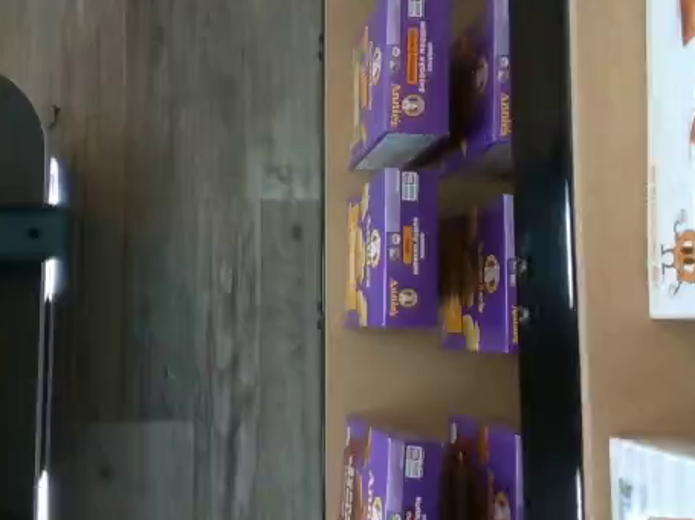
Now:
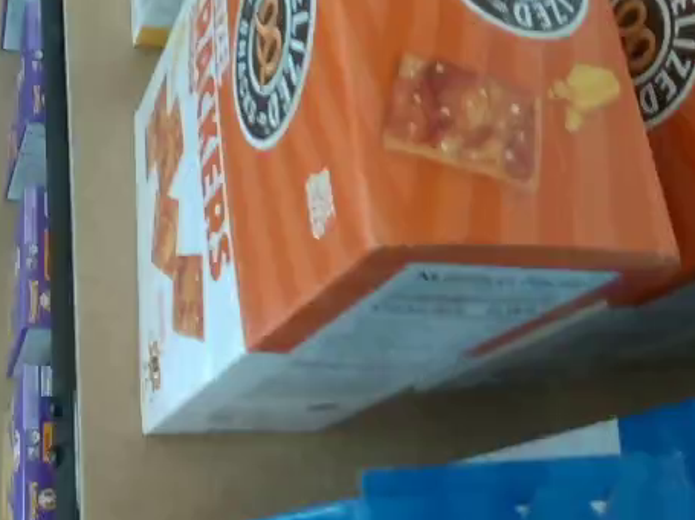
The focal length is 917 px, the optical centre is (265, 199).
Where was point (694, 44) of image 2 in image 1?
out of view
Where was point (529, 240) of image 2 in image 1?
out of view
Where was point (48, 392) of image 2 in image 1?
[412, 198]
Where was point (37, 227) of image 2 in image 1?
[400, 28]
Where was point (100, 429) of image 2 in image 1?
[604, 307]
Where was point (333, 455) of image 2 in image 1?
out of view
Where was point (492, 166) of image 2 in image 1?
out of view
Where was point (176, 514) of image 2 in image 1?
[683, 403]
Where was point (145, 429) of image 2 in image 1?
[655, 313]
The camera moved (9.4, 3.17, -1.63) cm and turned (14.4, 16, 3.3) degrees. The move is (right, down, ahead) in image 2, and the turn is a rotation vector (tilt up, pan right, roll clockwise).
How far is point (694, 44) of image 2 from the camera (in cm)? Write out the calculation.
Same point in image 1: out of view, so can't triangulate
Depth by eye ≈ 25.0 cm
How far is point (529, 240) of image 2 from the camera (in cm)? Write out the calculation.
Same point in image 1: out of view, so can't triangulate
Depth by eye ≈ 17.8 cm
